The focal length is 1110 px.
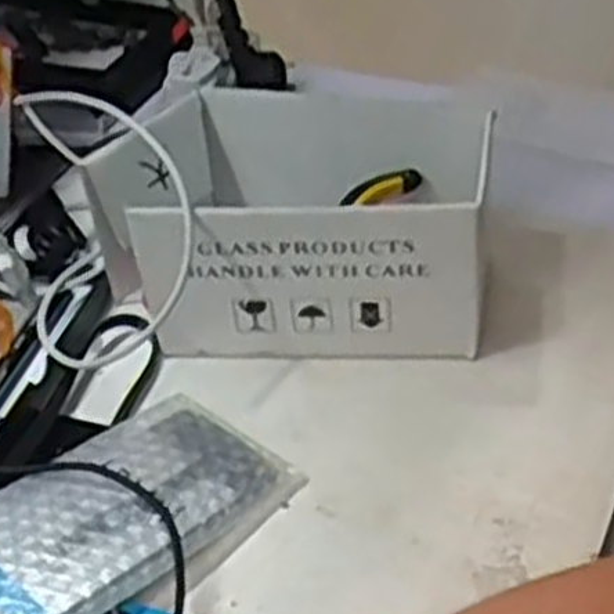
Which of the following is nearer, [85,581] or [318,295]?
[85,581]

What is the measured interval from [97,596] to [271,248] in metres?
0.20

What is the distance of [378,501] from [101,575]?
0.13 m

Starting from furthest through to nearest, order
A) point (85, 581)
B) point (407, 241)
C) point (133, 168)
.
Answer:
point (133, 168) > point (407, 241) > point (85, 581)

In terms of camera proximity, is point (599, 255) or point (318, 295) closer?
point (318, 295)

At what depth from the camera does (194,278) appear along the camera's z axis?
0.58 meters

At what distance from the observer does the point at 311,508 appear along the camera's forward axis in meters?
0.52

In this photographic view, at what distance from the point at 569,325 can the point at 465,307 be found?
7.0 centimetres

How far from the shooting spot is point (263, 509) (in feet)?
1.69

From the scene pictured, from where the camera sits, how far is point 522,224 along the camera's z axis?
67.8 cm

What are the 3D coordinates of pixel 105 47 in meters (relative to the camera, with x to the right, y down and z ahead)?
(-0.151, -0.193, 0.870)

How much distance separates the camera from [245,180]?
2.258ft

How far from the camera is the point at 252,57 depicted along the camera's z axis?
82.9cm

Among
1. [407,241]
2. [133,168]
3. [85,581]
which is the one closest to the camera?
[85,581]

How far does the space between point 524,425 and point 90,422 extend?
0.23 metres

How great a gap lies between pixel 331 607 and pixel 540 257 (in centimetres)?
27.2

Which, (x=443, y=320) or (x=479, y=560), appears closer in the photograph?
(x=479, y=560)

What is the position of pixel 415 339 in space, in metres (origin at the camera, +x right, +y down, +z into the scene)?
(0.058, 0.018, 0.588)

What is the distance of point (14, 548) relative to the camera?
1.567ft

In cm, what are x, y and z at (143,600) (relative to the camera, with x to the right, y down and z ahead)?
(-7.2, 12.9, 47.6)

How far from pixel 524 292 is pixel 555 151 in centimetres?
15.1

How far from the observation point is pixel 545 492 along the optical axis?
0.52 metres

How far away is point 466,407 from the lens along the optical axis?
565 mm
